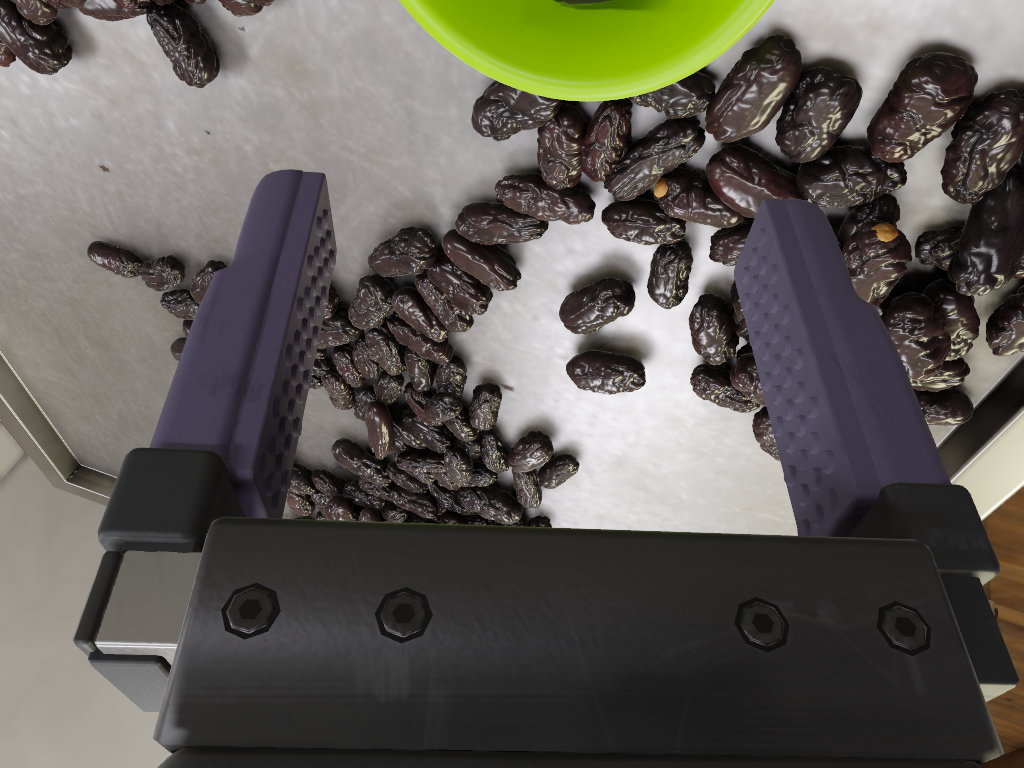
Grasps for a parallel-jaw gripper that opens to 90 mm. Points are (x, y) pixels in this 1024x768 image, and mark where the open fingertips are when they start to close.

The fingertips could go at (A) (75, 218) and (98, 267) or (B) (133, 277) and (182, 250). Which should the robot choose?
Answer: B

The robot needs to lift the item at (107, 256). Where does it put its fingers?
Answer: [[92, 220], [127, 279]]

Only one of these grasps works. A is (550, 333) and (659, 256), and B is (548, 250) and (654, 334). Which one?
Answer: B

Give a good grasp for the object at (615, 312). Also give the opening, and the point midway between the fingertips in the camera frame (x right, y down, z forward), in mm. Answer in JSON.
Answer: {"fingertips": [[567, 268], [627, 323]], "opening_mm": 44, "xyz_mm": [44, -44, 390]}

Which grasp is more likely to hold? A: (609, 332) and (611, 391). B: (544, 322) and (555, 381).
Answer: A

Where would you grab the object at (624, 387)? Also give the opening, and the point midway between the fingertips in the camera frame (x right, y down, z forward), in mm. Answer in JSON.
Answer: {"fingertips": [[554, 356], [662, 367]], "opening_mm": 62, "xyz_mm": [53, -12, 425]}

